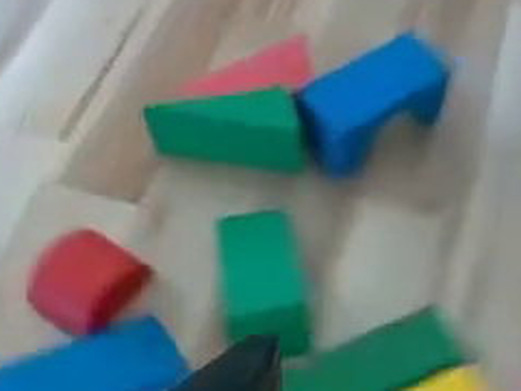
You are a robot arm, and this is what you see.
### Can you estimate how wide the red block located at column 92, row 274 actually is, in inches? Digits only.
1.4

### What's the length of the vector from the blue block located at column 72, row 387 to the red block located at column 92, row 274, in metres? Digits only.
0.041

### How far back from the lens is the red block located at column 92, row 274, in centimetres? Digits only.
25.7

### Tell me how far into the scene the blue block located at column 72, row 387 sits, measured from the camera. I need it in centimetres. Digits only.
24.2

